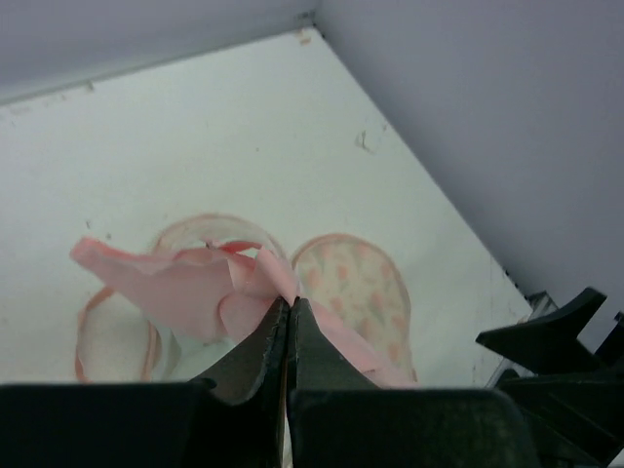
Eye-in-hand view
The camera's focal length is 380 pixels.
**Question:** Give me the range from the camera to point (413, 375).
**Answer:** around 0.553 metres

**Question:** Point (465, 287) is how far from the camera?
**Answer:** around 0.661 metres

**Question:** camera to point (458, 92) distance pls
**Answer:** around 0.669 metres

